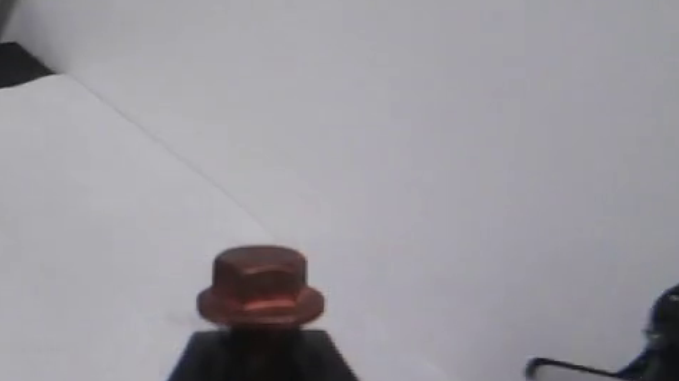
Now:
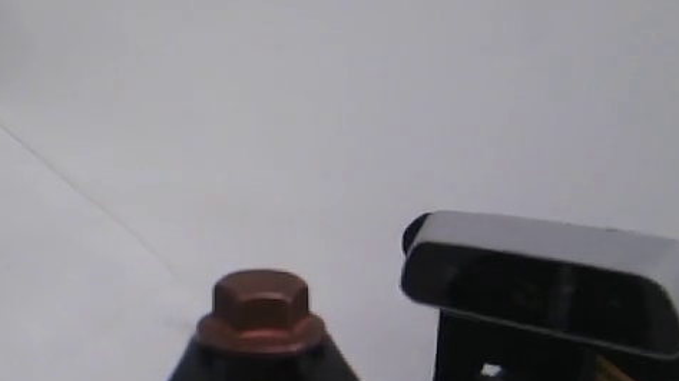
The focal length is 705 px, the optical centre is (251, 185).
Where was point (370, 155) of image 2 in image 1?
[488, 115]
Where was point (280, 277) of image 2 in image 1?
moved
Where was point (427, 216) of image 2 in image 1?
moved
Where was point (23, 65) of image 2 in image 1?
[116, 34]
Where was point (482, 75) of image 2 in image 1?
[622, 18]
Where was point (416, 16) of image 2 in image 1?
out of view
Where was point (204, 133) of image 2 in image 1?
[303, 98]
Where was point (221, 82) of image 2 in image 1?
[319, 42]
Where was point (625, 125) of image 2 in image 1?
out of view
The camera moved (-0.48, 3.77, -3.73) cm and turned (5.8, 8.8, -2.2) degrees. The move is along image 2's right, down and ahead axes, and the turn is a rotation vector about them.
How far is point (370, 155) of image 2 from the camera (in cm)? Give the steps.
Same point in image 1: (488, 115)
Lens distortion: small
Without the rotation = (488, 115) rotated by (-5.8, -8.8, 2.2) degrees = (373, 195)
Parallax in y = 195 − 155 = 40 px
Pixels from centre = 195 − 185 = 10 px
Depth = (focal length × move down − pixels from centre × move ahead) / parallax = (705 × 3.77 − 10 × (-3.73)) / 40 = (2657.85 − (-37.3)) / 40 = 2695.15 / 40 = 67.4 cm
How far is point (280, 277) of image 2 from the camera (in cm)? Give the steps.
Same point in image 1: it moved, so can't triangulate
Estimated depth ≈ 11.1 cm
